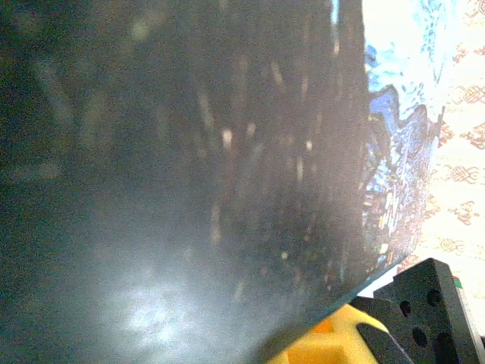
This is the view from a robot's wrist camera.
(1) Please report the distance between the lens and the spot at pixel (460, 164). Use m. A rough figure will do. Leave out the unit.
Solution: 0.53
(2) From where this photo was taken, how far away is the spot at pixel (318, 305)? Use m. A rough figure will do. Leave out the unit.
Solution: 0.06
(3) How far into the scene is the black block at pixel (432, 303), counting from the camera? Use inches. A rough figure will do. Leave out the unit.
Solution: 4
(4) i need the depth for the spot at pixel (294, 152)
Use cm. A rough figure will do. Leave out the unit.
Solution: 5
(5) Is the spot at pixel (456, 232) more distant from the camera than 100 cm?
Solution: no
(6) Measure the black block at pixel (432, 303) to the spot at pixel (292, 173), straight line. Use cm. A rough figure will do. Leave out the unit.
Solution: 10
